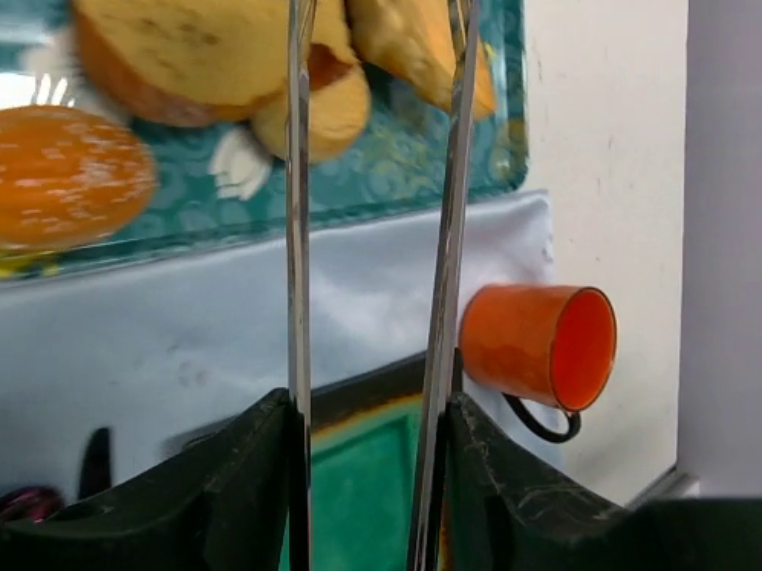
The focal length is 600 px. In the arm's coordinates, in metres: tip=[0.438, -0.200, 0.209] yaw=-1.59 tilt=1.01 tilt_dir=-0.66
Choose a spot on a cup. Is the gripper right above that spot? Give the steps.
Cup: at (540, 345)
Spot straight below the gripper: (113, 334)
Gap right in the picture ~ 0.249 m
Gap up in the picture ~ -0.023 m
Picture right, in the arm's axes = (cos(yaw), sin(yaw)) = (cos(-1.59), sin(-1.59)) = (-0.019, -1.000)
Picture up, in the arm's axes = (-sin(yaw), cos(yaw)) = (1.000, -0.019)
Move = gap right * picture right + gap up * picture up = 0.249 * (-0.019, -1.000) + (-0.023) * (1.000, -0.019) = (-0.028, -0.249) m
Target = tip + move = (0.438, -0.200) + (-0.028, -0.249) = (0.410, -0.449) m
Distance to move = sqrt((-0.028)**2 + (-0.249)**2) = 0.251 m
Lined up (within 0.02 m)? 0.251 >= 0.02, so no
